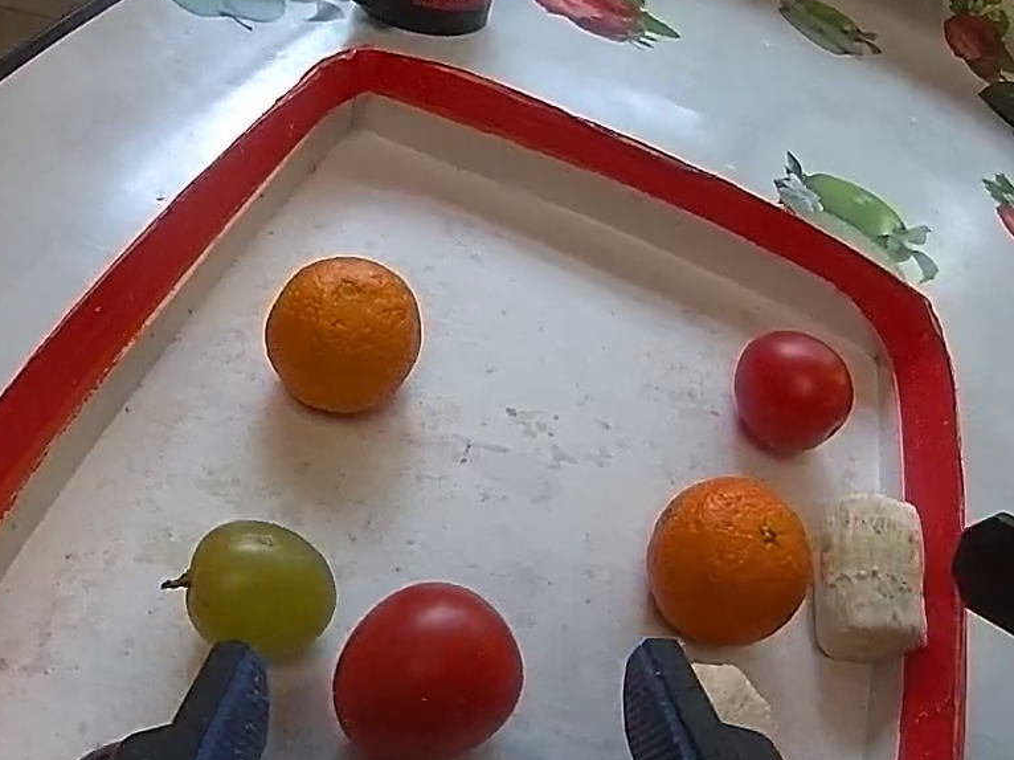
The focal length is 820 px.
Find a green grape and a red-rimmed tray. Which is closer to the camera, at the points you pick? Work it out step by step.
Green grape: at (264, 585), depth ≈ 13.9 cm
Red-rimmed tray: at (929, 427), depth ≈ 20.7 cm
Comparison: 13.9 < 20.7
Closer: green grape
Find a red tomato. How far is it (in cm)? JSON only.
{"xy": [429, 671], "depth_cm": 12.7}
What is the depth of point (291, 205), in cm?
22.7
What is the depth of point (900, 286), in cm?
22.6
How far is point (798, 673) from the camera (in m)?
0.175
